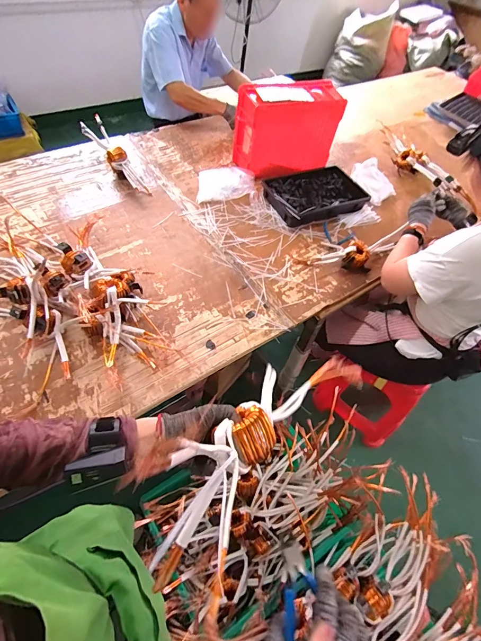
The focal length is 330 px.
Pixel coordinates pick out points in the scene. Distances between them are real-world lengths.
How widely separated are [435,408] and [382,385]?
616mm

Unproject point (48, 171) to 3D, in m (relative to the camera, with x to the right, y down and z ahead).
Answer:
(-0.736, -0.569, 1.277)

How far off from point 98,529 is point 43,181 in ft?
4.044

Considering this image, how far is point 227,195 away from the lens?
1272 millimetres

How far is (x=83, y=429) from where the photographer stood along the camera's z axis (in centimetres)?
41.6

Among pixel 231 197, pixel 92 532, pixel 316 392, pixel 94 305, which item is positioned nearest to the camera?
pixel 92 532

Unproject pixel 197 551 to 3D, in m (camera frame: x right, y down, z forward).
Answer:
(-0.120, 0.651, 0.940)

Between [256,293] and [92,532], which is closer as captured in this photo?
[92,532]

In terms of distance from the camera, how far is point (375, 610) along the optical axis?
849 millimetres

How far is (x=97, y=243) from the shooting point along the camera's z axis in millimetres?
1088

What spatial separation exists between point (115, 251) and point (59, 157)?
60.4 cm

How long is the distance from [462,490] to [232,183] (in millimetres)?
1765

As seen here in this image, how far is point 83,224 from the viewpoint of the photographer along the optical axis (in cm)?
109.6

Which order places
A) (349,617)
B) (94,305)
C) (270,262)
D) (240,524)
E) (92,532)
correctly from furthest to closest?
(270,262) > (240,524) > (94,305) > (92,532) > (349,617)

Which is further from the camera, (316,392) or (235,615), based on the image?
(316,392)

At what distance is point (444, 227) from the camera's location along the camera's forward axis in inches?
45.32

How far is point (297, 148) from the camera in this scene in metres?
1.326

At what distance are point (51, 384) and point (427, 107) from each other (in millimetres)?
2359

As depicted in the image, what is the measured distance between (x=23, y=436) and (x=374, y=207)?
134.9 centimetres

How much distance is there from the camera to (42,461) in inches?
15.45

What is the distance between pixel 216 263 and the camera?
42.65 inches

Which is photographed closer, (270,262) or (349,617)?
(349,617)

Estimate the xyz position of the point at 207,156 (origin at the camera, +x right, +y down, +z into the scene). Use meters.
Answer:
(-0.144, -0.714, 1.452)
